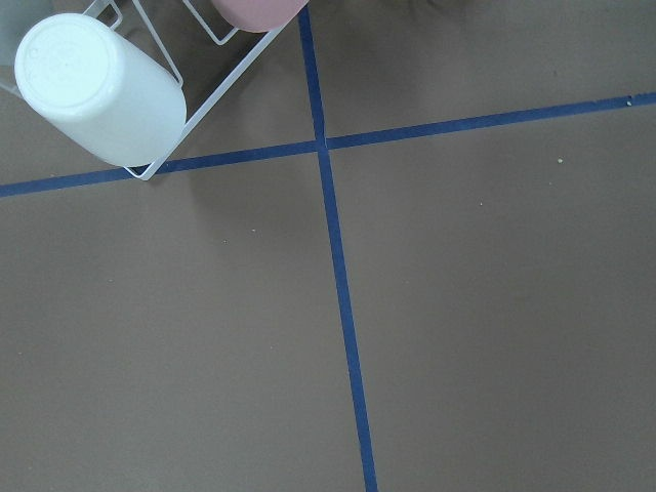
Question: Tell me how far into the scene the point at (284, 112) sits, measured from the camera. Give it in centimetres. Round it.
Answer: 41 cm.

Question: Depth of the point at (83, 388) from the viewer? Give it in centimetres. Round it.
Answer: 40 cm.

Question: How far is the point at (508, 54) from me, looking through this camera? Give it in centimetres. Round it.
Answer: 41 cm.

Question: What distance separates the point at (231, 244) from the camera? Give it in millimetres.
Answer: 403 mm.

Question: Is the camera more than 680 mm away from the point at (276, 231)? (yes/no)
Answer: No.

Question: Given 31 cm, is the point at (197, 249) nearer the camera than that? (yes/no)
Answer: No.

